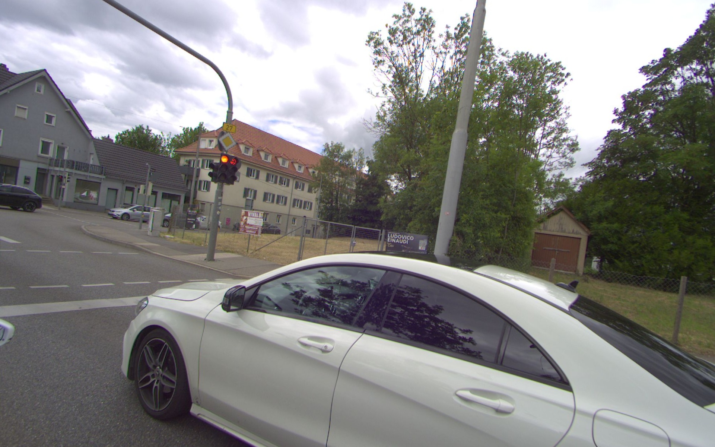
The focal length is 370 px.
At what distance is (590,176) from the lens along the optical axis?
23.2 meters

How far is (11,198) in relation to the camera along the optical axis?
23333 mm

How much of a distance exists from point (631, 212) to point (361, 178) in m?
31.1

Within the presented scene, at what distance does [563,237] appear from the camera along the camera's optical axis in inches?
852

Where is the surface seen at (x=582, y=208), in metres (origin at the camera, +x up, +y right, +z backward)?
(1.42, 13.09, -21.51)

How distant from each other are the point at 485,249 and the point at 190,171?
1869 inches

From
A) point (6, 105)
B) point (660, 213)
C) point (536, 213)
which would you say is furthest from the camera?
point (6, 105)

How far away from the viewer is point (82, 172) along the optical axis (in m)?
34.6

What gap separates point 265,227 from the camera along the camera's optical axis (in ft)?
43.5

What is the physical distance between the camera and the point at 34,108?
34.5 m

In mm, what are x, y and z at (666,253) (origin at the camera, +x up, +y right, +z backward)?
(-983, 16032, -19154)

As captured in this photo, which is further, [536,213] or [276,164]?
[276,164]

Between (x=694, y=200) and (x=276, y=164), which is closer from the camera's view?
(x=694, y=200)

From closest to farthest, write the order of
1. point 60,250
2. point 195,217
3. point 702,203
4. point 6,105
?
point 60,250, point 195,217, point 702,203, point 6,105

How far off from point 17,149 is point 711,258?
2065 inches

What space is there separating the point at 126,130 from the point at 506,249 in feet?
170

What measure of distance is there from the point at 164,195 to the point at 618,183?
46.2 m

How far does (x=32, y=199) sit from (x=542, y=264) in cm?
3307

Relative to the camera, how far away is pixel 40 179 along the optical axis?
35955mm

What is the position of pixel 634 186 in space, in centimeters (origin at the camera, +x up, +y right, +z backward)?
(248, 1523, -2031)

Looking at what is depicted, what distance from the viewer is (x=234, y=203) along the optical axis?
50478mm

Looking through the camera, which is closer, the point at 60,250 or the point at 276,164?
the point at 60,250

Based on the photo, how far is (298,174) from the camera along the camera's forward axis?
61.0 metres
